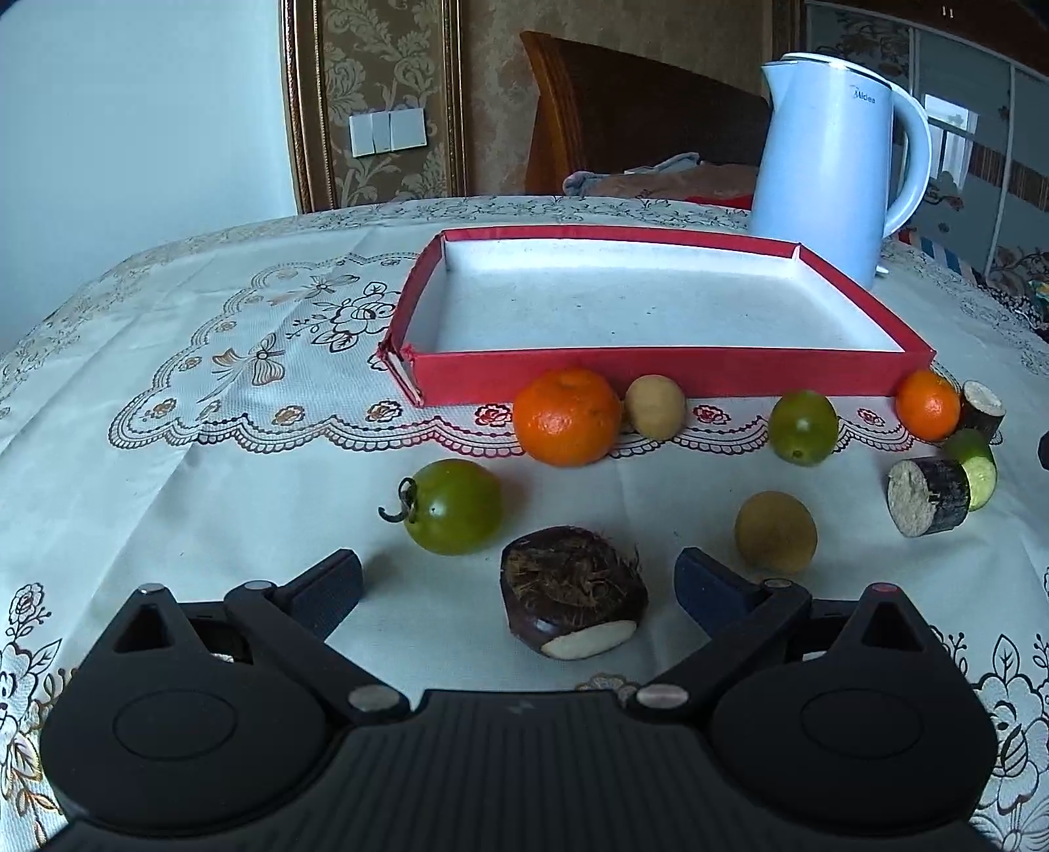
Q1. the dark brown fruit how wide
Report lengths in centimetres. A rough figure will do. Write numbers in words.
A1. Four centimetres

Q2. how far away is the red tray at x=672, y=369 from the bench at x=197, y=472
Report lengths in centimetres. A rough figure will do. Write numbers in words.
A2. Twenty-three centimetres

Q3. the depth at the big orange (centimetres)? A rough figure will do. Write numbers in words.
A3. Nineteen centimetres

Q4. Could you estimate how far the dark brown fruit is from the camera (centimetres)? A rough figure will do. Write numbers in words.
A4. Thirteen centimetres

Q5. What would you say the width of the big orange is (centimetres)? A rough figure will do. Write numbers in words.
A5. Four centimetres

